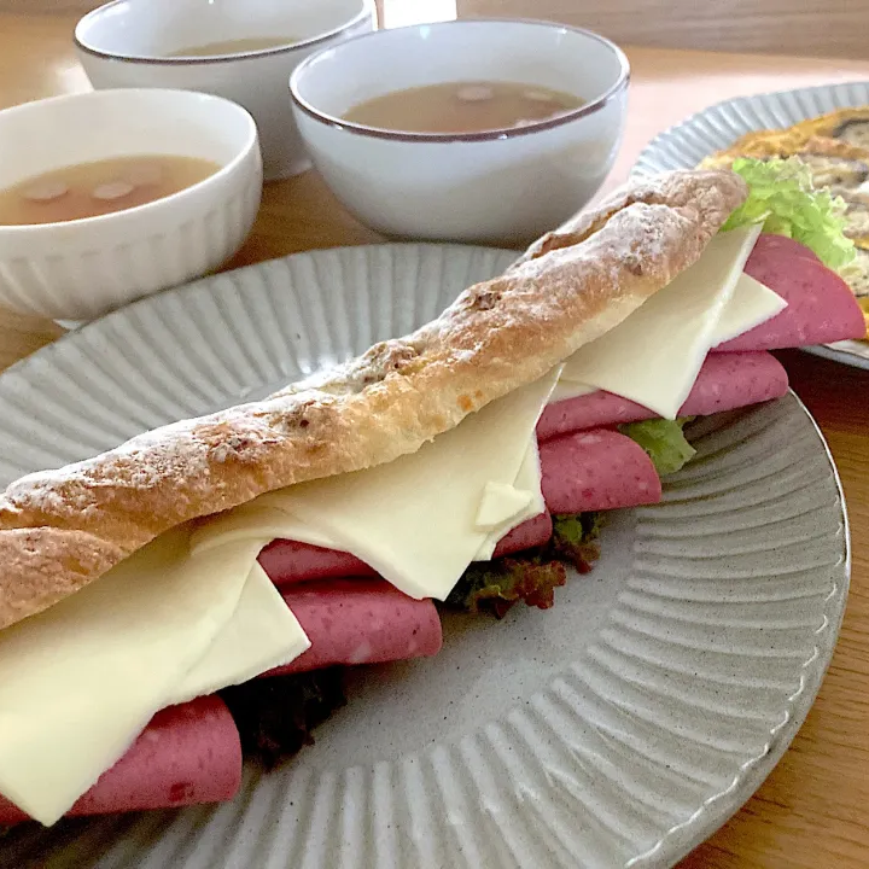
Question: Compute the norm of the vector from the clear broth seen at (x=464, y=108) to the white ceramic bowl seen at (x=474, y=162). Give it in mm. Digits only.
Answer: 77

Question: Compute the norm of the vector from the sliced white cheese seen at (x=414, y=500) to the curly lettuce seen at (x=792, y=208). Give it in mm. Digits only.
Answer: 185

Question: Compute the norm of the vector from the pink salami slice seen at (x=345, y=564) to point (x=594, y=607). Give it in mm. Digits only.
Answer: 71

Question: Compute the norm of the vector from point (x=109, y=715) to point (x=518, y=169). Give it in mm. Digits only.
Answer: 236

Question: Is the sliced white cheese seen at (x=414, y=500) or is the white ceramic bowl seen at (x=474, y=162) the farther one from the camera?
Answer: white ceramic bowl

